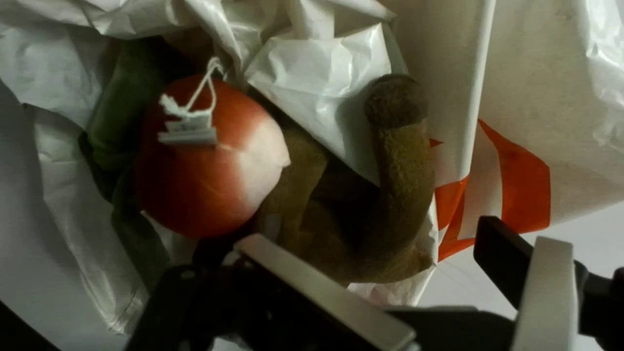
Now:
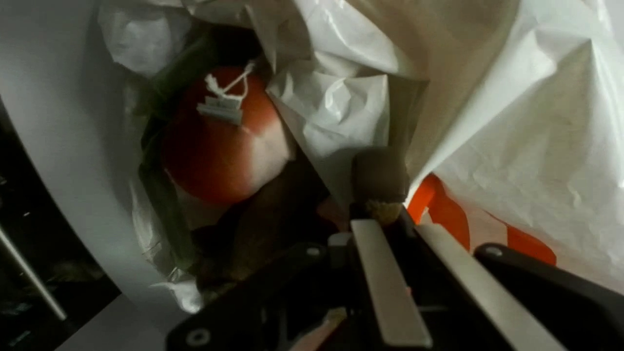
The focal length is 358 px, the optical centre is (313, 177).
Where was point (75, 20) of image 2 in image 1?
out of view
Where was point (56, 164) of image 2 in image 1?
out of view
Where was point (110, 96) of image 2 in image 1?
[30, 157]
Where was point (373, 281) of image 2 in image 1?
on the gripper
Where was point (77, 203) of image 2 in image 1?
[18, 288]
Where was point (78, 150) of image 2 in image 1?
[6, 228]
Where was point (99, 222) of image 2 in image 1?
[48, 302]
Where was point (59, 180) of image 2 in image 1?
out of view
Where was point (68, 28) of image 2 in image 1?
out of view
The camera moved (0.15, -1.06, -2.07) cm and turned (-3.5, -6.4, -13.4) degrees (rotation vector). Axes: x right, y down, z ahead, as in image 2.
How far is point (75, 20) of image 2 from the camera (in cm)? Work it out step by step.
Match in image 1: out of view, so can't triangulate
Estimated depth ≈ 35.4 cm
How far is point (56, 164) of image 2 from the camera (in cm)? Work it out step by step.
Match in image 1: out of view, so can't triangulate
Estimated depth ≈ 53.0 cm
